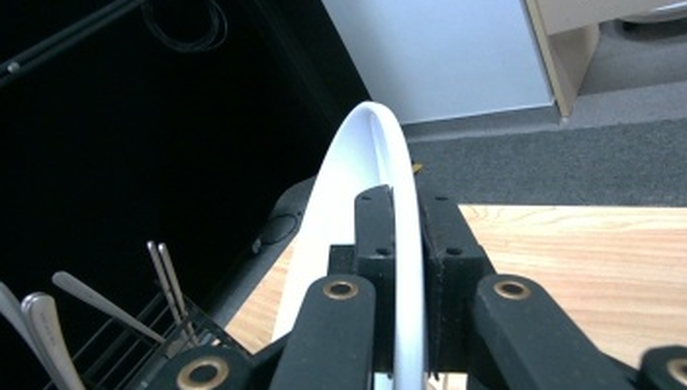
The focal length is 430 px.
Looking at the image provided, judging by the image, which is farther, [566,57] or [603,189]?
[566,57]

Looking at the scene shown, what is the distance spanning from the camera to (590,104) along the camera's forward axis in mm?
1459

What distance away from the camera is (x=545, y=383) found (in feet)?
0.164

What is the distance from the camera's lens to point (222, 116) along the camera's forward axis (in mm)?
1557

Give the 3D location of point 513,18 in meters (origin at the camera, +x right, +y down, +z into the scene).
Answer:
(0.548, -0.567, 1.335)

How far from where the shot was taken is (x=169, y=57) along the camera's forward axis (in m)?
1.405

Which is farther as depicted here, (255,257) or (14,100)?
(255,257)

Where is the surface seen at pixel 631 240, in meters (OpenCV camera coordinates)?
(0.254, 0.040, 0.362)

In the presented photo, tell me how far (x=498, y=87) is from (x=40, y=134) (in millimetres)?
1457

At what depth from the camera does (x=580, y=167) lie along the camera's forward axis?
1.272 meters

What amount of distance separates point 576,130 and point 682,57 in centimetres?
44.1

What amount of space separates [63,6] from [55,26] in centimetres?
6.0

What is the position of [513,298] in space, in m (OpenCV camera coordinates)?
(0.027, 0.017, 0.067)

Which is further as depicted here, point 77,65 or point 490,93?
point 490,93

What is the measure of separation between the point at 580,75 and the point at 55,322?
176.0 cm

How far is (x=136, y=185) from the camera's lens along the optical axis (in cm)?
137.6

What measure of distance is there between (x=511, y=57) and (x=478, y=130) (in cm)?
34.2

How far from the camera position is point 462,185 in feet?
4.928

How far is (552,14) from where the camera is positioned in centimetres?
129.2

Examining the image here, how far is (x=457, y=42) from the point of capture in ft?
4.918

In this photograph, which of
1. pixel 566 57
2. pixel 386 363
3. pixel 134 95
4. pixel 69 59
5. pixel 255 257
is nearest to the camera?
pixel 386 363

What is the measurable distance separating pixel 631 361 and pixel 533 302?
1.004ft

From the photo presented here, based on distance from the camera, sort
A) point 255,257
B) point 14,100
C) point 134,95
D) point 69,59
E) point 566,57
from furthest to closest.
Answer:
point 255,257 → point 566,57 → point 134,95 → point 69,59 → point 14,100
